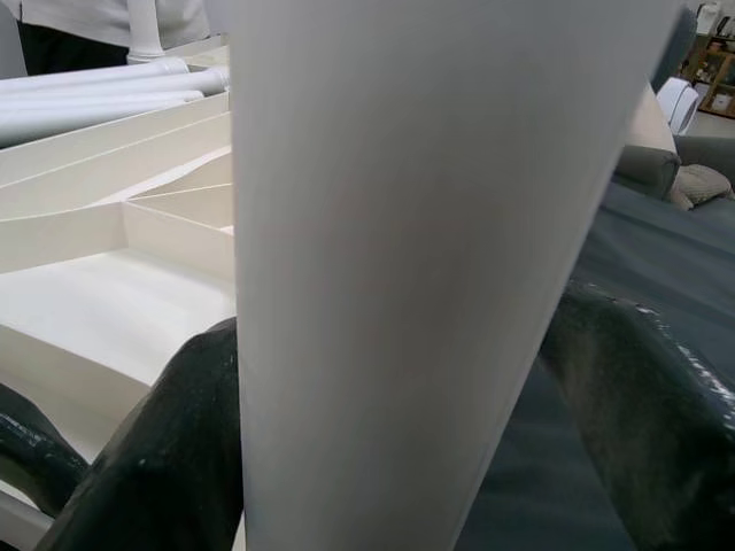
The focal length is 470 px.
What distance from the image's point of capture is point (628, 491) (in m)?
0.065

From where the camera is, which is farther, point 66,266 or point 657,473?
point 66,266

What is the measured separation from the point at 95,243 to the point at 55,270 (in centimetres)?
2.9

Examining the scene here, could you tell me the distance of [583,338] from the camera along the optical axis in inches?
2.90

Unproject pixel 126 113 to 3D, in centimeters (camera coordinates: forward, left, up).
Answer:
(53.2, 27.9, 16.3)

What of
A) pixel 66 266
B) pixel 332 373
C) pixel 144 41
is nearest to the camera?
pixel 332 373

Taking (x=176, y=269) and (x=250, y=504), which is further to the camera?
(x=176, y=269)

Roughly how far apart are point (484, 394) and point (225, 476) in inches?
1.40

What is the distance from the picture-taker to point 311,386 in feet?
0.184

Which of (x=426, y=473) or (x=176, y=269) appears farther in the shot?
(x=176, y=269)

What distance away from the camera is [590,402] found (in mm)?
72

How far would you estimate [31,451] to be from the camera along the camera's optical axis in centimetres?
12.6

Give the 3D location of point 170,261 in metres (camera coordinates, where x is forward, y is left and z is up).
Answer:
(0.321, 0.139, -0.001)

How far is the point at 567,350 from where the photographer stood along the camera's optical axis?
7.7 centimetres

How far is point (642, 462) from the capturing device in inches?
2.45

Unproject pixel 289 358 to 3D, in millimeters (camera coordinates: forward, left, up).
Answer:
(56, 10, -12)

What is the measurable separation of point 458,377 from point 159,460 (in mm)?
37

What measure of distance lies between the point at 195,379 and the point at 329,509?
2.5cm

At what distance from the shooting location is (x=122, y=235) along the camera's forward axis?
32.3 centimetres

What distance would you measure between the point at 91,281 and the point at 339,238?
296 mm

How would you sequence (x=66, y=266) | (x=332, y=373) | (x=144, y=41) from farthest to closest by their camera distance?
(x=144, y=41) → (x=66, y=266) → (x=332, y=373)

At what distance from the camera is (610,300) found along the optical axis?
3.00 inches
